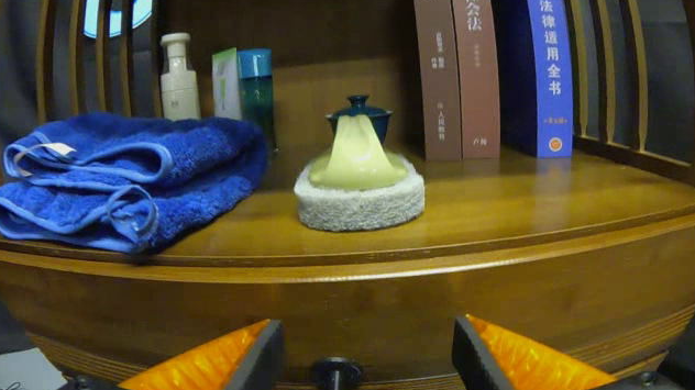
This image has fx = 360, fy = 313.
depth at the folded blue towel at x=129, y=175 - 186 millimetres
measured distance the folded blue towel at x=129, y=175 to the surface at x=222, y=231 - 70 millimetres
camera depth of the surface at x=134, y=39 - 429 millimetres
deeper object, the surface at x=198, y=214 vs the surface at x=642, y=292 - The surface at x=198, y=214
closer to camera (the surface at x=407, y=214 vs the surface at x=135, y=242) - The surface at x=135, y=242
the surface at x=222, y=231 depth value - 206 millimetres
the surface at x=378, y=219 depth value - 194 millimetres
distance from the surface at x=642, y=292 to the surface at x=407, y=214 - 149 millimetres
